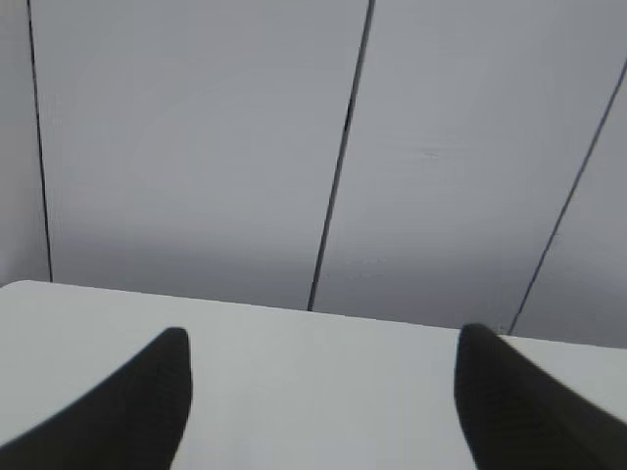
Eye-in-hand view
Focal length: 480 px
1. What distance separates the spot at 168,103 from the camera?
Approximately 65.7 centimetres.
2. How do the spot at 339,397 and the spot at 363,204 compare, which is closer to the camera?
Pretty sure it's the spot at 339,397.
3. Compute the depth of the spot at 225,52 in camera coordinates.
It's about 62.9 centimetres away.
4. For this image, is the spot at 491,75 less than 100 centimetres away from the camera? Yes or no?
yes
